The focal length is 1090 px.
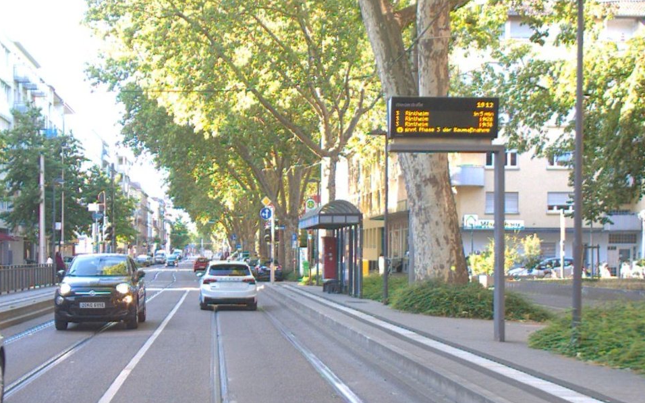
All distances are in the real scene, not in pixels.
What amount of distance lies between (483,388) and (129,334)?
12604 mm

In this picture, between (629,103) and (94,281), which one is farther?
(629,103)

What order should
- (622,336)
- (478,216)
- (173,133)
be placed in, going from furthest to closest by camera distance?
1. (478,216)
2. (173,133)
3. (622,336)

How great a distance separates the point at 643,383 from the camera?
10.9 meters

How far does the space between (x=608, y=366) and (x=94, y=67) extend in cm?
6518

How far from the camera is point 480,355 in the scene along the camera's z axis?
44.9 ft

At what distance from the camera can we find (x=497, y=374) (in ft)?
37.3

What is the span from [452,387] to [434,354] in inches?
97.4

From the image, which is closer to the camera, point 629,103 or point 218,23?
point 629,103

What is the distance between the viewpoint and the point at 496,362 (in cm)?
1271

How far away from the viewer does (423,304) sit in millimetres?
24830

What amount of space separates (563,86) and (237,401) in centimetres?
2429

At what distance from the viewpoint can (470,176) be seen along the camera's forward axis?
71062mm

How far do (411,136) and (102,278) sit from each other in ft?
31.5

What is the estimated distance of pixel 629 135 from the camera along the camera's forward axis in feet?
104

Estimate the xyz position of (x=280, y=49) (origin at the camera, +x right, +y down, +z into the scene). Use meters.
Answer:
(-1.87, -6.34, 48.03)

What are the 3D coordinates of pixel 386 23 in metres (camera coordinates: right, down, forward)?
(1.46, -3.93, 25.74)

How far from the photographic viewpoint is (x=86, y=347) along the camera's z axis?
18257 mm

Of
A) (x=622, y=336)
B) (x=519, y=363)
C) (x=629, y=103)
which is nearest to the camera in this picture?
(x=519, y=363)

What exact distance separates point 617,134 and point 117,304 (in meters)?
18.3

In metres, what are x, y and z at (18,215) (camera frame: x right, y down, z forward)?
(-20.70, 0.88, 73.01)

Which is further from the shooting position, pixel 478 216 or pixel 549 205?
pixel 549 205

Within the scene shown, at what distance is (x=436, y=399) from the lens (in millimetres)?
10950
